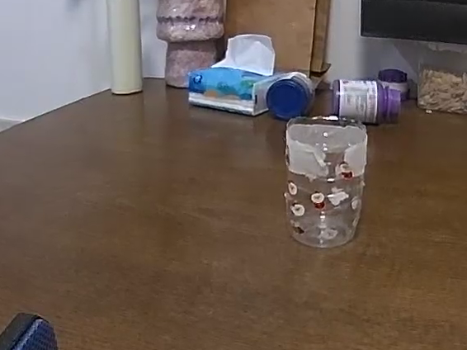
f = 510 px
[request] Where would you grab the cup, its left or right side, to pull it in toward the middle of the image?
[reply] left
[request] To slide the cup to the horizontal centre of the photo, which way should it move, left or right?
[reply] left
